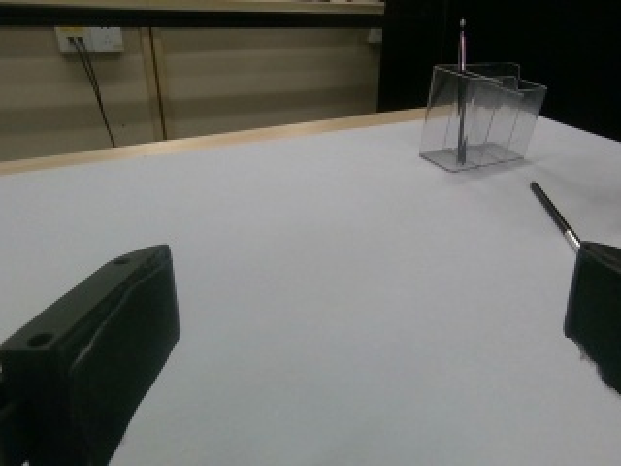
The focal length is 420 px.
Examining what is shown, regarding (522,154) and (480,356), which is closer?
(480,356)

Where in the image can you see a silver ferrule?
[571,237]

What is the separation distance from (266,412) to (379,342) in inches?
2.99

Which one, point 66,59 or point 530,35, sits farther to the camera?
point 66,59

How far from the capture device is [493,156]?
47.0 centimetres

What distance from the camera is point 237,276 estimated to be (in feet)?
0.934

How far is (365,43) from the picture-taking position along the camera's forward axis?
1.768 meters

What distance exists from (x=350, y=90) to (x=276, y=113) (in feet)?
1.196

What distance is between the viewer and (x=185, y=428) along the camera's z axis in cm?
19.2

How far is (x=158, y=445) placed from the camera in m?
0.184

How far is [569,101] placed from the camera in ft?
3.097

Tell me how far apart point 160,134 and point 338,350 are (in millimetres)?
1467

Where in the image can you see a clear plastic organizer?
[482, 117]

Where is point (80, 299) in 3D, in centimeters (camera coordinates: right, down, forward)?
(-3.7, 1.1, 6.9)

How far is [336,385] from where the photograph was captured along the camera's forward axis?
0.704 ft

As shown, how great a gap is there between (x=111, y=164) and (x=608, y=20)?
996mm

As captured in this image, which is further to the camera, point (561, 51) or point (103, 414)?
point (561, 51)

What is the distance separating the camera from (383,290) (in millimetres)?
280

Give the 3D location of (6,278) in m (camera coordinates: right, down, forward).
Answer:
(-0.191, 0.029, 0.273)
